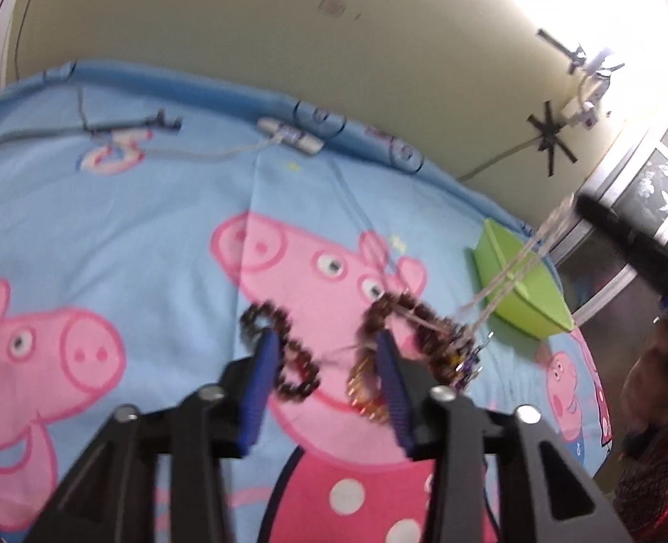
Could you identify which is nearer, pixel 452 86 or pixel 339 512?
pixel 339 512

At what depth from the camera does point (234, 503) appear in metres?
0.111

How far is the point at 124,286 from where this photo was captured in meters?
0.156

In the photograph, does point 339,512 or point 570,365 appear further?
point 570,365

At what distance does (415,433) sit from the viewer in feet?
0.215

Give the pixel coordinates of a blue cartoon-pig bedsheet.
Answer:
[106, 234]

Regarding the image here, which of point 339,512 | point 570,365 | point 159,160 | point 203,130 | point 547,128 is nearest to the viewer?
point 339,512

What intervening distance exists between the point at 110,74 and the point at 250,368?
47.1cm

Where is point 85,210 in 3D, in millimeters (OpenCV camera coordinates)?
(-197, -48, 169)

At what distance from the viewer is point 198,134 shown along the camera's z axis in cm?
30.0

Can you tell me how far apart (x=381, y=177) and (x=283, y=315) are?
308 mm

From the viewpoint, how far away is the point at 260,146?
33.7cm

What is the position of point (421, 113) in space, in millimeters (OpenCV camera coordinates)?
(148, -263, 427)

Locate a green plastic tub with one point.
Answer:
[520,285]

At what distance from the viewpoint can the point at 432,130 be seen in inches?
17.88

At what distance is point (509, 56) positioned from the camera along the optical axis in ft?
1.108

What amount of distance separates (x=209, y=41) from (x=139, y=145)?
0.638 ft

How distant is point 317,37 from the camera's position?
316 mm

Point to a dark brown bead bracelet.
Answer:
(288, 347)

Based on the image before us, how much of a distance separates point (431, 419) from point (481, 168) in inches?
23.08
